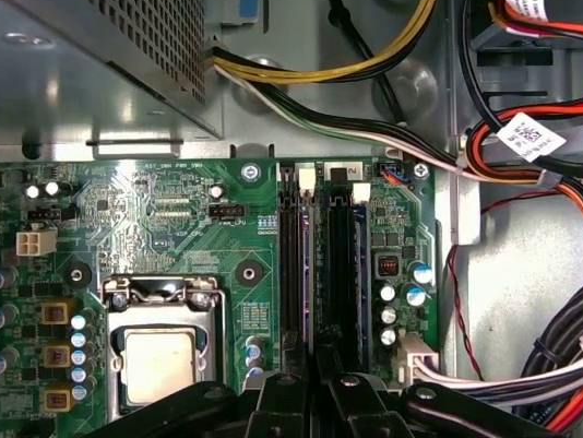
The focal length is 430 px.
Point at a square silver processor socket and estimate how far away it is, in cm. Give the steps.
Location: (161, 356)
Edge pixels: (123, 367), (197, 367)
Size in the image = 197 - 123 = 74 px
Real size ≈ 3.1 cm
Depth = focal length * real size / size in the image = 430 * 3.1 / 74 = 18.0 cm
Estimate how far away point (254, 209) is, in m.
0.186
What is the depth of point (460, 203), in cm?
19.0
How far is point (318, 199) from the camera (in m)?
0.175
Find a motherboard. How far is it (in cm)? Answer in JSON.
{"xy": [103, 285], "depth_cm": 18.2}
